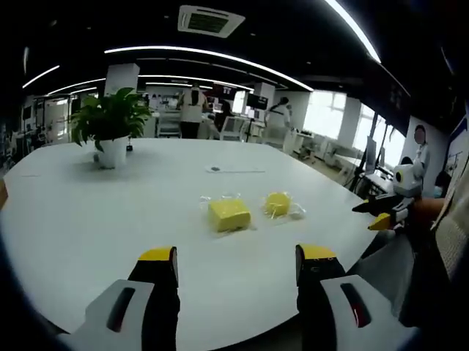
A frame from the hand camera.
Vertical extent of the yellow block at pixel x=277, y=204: 4.0cm.
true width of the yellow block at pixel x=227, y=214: 10.1cm.
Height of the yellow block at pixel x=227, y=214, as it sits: 4.2cm.
